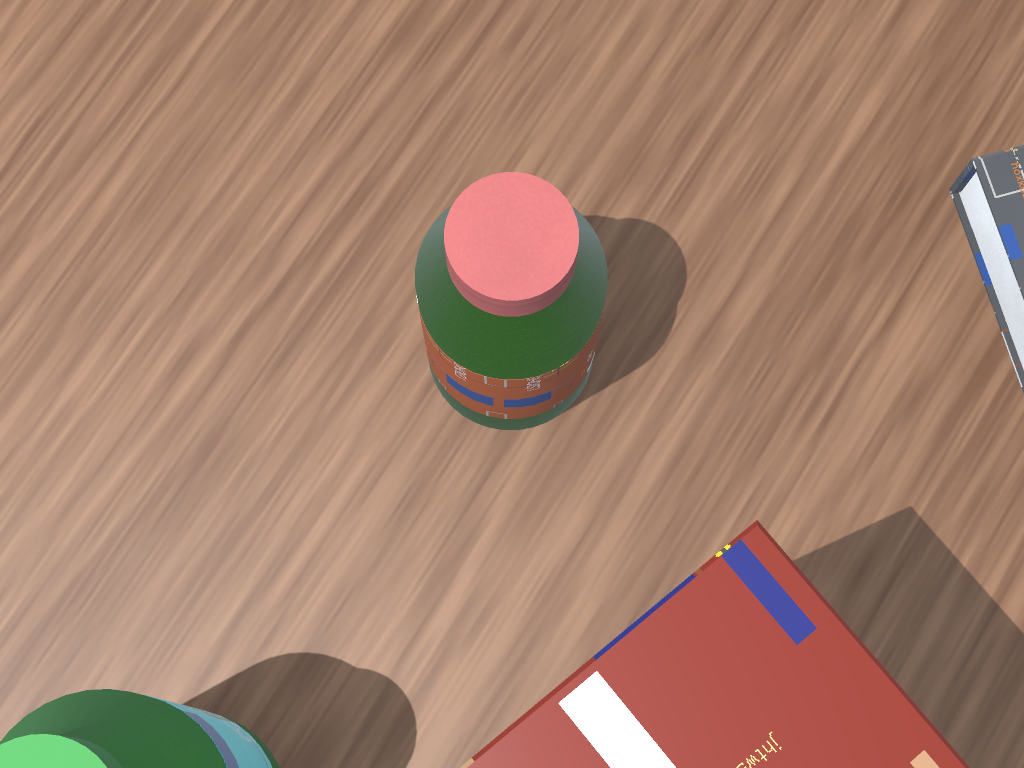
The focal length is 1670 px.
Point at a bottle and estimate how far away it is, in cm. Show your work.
Position in the image: (511, 301)
Edge pixels: (417, 301), (604, 301)
Span in the image = 604 - 417 = 187 px
Physical span ≈ 4.4 cm
Distance from the camera = focal length * physical span / span in the image = 1670 * 4.4 / 187 = 39.3 cm
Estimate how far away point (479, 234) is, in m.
0.371
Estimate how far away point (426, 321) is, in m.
0.398
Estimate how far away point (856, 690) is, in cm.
27.4
